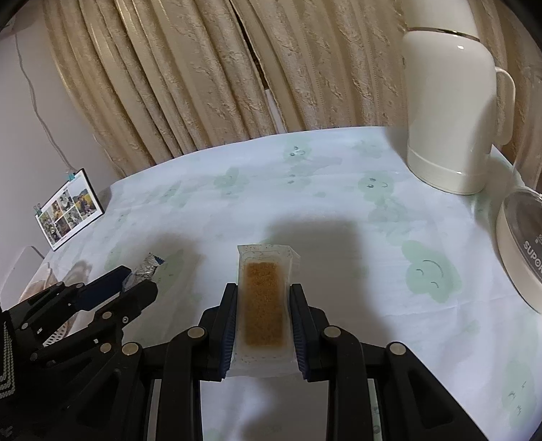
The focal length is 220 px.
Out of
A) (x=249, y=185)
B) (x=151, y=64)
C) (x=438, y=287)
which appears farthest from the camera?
(x=151, y=64)

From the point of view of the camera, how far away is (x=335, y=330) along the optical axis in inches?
3.07

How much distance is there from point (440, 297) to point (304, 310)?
123 mm

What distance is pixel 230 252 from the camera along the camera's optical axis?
231 millimetres

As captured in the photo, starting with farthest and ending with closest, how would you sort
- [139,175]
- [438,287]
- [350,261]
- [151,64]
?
[151,64] → [139,175] → [350,261] → [438,287]

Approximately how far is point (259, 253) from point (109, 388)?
0.113 metres

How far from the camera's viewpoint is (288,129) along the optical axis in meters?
0.811

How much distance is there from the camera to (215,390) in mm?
125

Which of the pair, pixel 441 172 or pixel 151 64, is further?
pixel 151 64

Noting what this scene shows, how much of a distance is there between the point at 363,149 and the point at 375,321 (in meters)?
0.258

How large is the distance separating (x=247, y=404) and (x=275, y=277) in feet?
0.314

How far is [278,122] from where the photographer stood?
0.792 metres

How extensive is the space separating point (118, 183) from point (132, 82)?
0.553 metres

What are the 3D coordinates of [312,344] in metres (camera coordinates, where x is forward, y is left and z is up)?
(0.072, -0.016, -0.046)

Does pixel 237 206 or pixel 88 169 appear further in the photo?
pixel 88 169

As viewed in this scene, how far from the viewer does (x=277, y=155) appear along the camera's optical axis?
358mm

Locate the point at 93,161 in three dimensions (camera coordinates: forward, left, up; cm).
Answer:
(98.3, 106.2, 37.7)

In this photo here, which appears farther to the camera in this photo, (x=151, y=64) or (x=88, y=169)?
(x=88, y=169)

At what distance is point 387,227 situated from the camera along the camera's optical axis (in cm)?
19.5

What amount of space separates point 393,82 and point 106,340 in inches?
36.32

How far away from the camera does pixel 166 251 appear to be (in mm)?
264

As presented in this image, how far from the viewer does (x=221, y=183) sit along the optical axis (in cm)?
35.1

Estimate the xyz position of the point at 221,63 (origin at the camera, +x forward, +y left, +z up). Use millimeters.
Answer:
(619, 164, 553)
